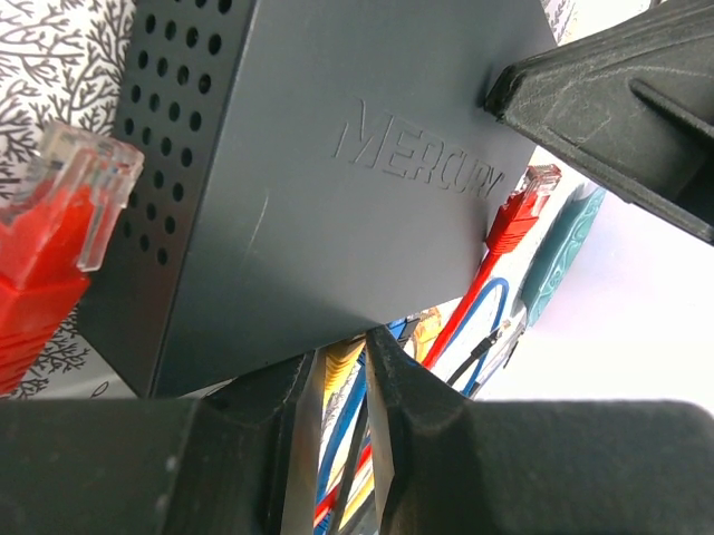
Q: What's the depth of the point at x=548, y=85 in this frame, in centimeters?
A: 10.9 centimeters
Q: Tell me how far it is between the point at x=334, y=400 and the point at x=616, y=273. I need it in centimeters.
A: 57.1 centimeters
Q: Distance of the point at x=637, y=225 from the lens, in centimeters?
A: 58.3 centimeters
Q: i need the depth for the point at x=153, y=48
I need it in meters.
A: 0.063 meters
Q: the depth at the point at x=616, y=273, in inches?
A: 24.2 inches
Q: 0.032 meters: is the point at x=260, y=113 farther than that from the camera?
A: yes
